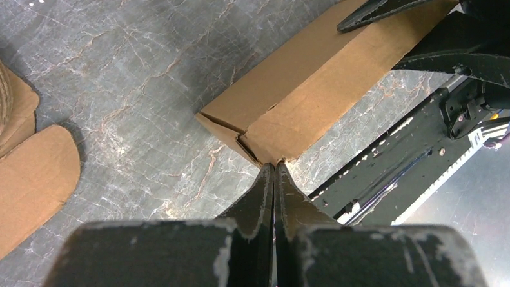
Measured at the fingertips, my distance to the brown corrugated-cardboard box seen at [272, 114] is 30 millimetres.
